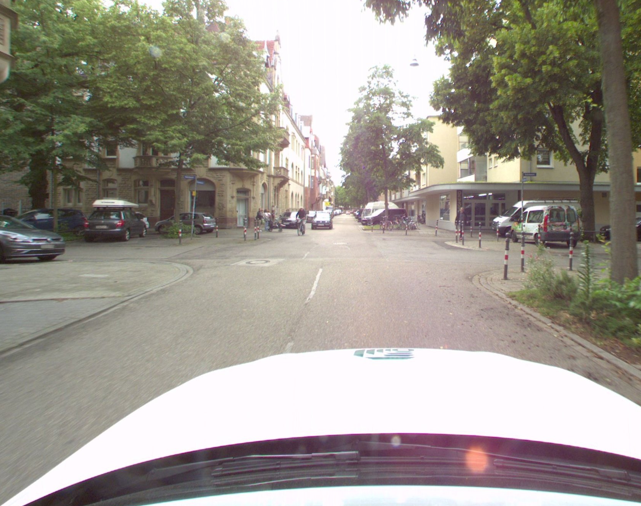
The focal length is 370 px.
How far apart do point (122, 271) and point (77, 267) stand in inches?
64.1

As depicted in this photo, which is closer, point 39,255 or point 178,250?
point 39,255

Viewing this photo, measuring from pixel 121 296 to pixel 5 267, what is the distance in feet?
17.7

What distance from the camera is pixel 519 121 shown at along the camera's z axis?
12.5 metres

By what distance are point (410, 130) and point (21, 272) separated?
24.6 meters

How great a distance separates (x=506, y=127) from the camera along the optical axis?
14.2m

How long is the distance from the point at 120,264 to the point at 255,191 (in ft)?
64.3

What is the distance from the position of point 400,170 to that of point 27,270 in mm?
24752

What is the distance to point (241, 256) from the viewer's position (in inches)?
496

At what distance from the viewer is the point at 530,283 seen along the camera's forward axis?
5.65 m

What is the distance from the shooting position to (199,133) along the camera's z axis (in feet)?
75.1

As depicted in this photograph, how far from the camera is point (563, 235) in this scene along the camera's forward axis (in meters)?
13.8

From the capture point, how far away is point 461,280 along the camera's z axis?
24.7 feet

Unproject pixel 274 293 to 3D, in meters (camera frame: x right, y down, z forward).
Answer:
(-0.77, 0.70, 7.00)

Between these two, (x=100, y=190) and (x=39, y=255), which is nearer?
(x=39, y=255)

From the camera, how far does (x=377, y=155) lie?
3084 centimetres

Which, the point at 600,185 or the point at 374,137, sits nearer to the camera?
the point at 600,185

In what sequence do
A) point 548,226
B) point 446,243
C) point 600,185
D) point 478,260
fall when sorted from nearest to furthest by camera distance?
point 478,260
point 548,226
point 446,243
point 600,185

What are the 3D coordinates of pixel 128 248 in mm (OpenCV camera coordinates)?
(-7237, -262, 15859)

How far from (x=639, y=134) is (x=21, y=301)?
21.8 metres

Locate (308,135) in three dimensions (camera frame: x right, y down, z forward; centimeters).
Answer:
(-184, -2048, 6453)

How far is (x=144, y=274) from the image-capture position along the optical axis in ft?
32.2

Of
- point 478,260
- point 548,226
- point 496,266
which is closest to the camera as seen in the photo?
point 496,266
